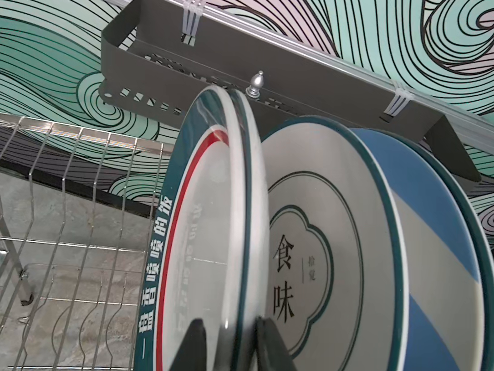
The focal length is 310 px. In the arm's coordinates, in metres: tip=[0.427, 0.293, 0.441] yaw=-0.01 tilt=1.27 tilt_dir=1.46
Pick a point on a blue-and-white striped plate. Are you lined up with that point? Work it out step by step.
Blue-and-white striped plate: pixel (442, 270)
Spot straight below the gripper: (226, 335)
Offset right in the picture ≈ 0.103 m
Offset up in the picture ≈ 0.034 m
Picture right, in the arm's axes = (cos(yaw), sin(yaw)) = (cos(-0.01), sin(-0.01)) = (1.000, -0.010)
Picture up, in the arm's axes = (-sin(yaw), cos(yaw)) = (0.010, 1.000)
Move = offset right × picture right + offset up × picture up = 0.103 × (1.000, -0.010) + 0.034 × (0.010, 1.000) = (0.103, 0.033) m
Goal = tip + move = (0.427, 0.293) + (0.103, 0.033) = (0.530, 0.326) m
Distance to move = √(0.103² + 0.033²) = 0.108 m
Lined up (within 0.02 m)? 0.108 ≥ 0.02, so no
